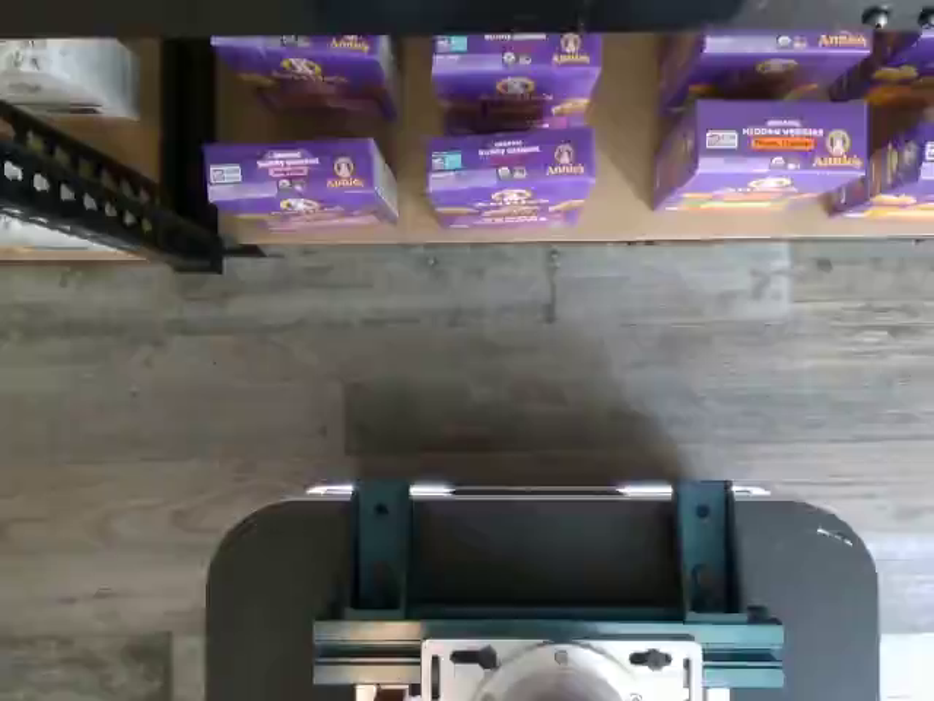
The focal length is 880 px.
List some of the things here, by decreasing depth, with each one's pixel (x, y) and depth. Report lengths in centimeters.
1. white box: [13, 232], 83.5 cm
2. purple cardboard box: [350, 73], 79.3 cm
3. white box: [45, 76], 77.1 cm
4. purple cardboard box: [898, 183], 76.5 cm
5. purple cardboard box: [899, 70], 76.1 cm
6. purple cardboard box: [495, 82], 74.4 cm
7. purple cardboard box: [730, 64], 73.5 cm
8. purple cardboard box: [342, 181], 73.2 cm
9. purple cardboard box: [539, 177], 72.4 cm
10. purple cardboard box: [742, 155], 71.2 cm
11. black metal shelf bracket: [48, 178], 62.4 cm

